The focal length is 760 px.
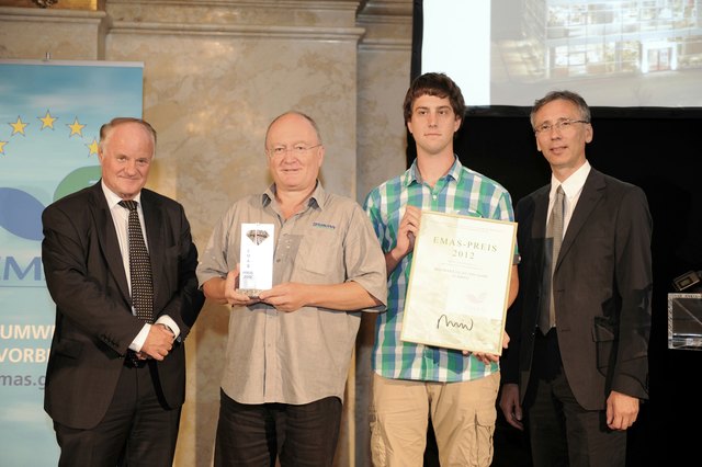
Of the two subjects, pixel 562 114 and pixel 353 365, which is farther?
pixel 353 365

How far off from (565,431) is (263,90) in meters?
2.21

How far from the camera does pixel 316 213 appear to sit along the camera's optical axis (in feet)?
8.66

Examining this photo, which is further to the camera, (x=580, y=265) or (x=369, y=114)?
(x=369, y=114)

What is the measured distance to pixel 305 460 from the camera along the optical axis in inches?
97.6

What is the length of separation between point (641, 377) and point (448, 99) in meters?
1.20

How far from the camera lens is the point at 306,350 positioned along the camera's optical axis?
8.27 ft

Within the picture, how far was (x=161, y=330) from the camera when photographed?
2658 mm

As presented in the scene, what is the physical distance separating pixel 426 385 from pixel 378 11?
2.25 m

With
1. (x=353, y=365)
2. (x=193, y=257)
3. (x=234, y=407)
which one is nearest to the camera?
(x=234, y=407)

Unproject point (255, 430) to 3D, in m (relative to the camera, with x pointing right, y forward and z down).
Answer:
(-0.32, 2.52, 0.65)

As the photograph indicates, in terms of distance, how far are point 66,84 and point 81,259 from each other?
1247 mm

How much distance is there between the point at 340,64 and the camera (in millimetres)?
3902

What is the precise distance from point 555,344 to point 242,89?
2.05 meters

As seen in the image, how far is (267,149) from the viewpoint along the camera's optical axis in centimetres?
272

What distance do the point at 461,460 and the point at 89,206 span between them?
5.26 ft

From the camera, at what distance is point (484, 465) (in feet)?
8.69

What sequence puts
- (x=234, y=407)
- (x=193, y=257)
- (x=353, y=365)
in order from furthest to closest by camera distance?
(x=353, y=365), (x=193, y=257), (x=234, y=407)

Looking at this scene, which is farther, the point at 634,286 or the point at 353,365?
the point at 353,365

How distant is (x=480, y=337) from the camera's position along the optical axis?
2594 mm

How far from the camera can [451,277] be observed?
8.64 ft

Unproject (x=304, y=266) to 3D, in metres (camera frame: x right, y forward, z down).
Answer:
(-0.16, 2.56, 0.11)

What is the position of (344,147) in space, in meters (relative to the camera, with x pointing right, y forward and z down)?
(-0.03, 3.88, -0.44)
